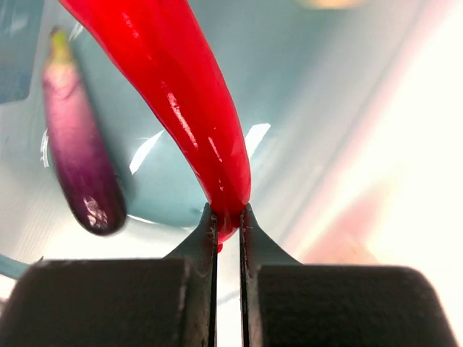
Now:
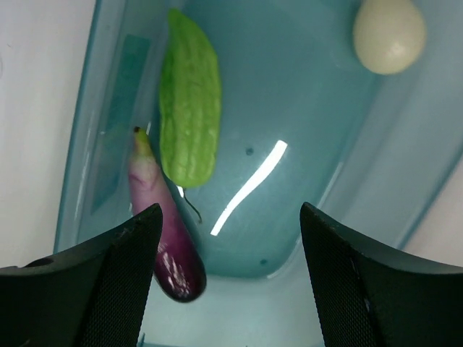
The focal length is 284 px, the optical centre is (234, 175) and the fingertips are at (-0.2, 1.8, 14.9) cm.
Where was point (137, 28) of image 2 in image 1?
out of view
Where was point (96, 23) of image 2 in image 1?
out of view
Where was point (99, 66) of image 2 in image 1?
out of view
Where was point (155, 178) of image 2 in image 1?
[73, 87]
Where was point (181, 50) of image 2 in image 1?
out of view
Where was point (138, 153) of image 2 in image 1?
[54, 57]
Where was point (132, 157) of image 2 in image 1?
[47, 61]
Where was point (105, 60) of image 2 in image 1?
out of view
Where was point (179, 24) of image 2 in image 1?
out of view
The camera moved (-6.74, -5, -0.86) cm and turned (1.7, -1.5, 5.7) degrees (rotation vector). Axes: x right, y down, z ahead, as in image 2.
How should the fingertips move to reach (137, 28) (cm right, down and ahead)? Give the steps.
Match in image 1: out of view, so can't triangulate
Depth ~ 21.2 cm
Right of the camera = (x - centre x) * depth / focal length = (137 - 234) * 21.2 / 284 = -7.2 cm
Down from the camera = (y - centre y) * depth / focal length = (28 - 175) * 21.2 / 284 = -11.0 cm
From the fingertips = (right, down, depth) - fingertips = (-7.2, -11.0, 21.2) - (-0.2, 1.8, 14.9) = (-7.0, -12.8, 6.3) cm
Between the fingers? no
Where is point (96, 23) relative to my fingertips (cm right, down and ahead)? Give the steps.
Match in image 1: out of view, so can't triangulate
Depth ~ 20.9 cm
Right of the camera ~ -10.3 cm
Down from the camera ~ -11.4 cm
From the fingertips = (right, down, depth) - fingertips = (-10.3, -11.4, 20.9) - (-0.2, 1.8, 14.9) = (-10.1, -13.2, 6.0) cm
Between the fingers? no
